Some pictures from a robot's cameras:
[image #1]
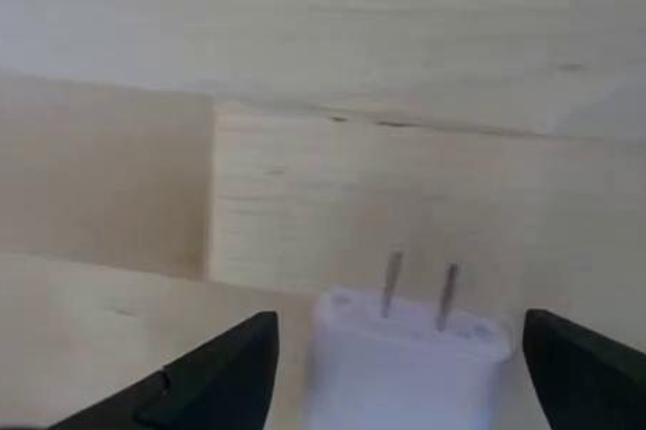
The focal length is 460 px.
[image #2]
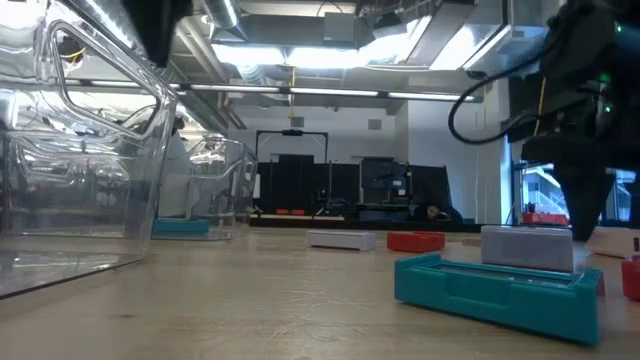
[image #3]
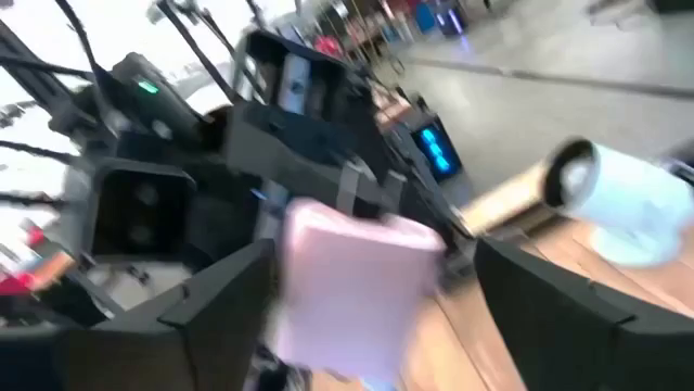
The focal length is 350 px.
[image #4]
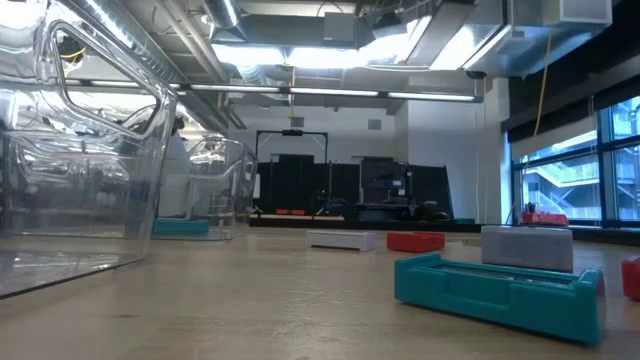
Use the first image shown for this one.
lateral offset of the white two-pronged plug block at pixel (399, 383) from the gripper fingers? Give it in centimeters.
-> 0.2 cm left
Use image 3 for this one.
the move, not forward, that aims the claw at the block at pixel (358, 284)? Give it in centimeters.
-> 0.7 cm left and 0.2 cm down
